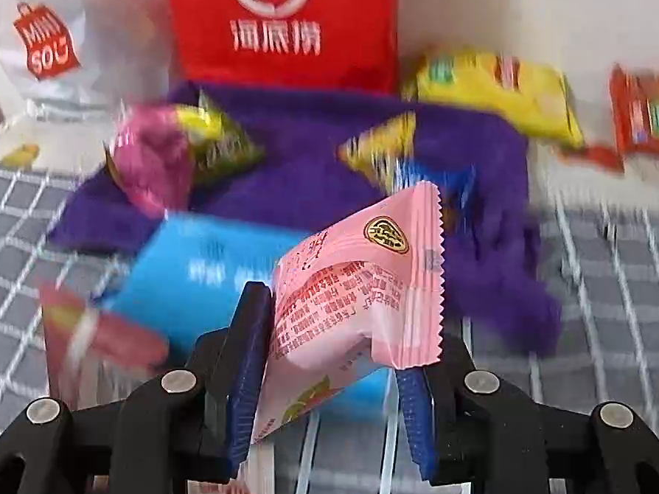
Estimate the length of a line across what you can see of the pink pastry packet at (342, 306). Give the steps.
True span ~ 3.5 cm
Edges: (311, 236), (371, 371)
Span in the image = sqrt((371 - 311)**2 + (371 - 236)**2) = 148 px
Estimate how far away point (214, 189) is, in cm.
37.5
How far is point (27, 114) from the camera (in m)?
0.510
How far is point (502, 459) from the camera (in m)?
0.057
